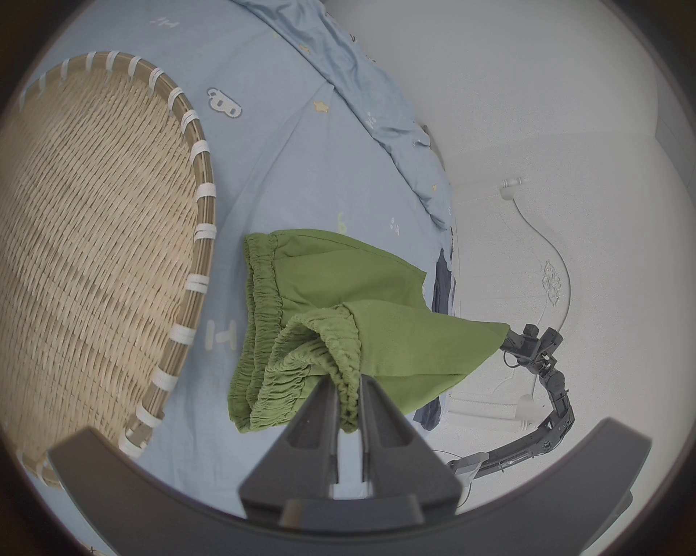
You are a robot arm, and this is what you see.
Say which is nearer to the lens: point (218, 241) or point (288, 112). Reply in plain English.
Looks like point (218, 241).

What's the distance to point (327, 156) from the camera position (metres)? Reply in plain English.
Depth: 0.278 meters.

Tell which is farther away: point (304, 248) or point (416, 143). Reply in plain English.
Point (416, 143) is deeper.

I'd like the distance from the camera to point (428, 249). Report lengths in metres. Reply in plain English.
The camera is 0.659 meters from point (428, 249).

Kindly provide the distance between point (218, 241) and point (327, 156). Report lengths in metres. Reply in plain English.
About 0.228 meters apart.

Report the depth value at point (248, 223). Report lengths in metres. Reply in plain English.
About 0.176 meters from the camera.

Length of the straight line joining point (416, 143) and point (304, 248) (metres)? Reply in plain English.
It comes to 0.604 meters.

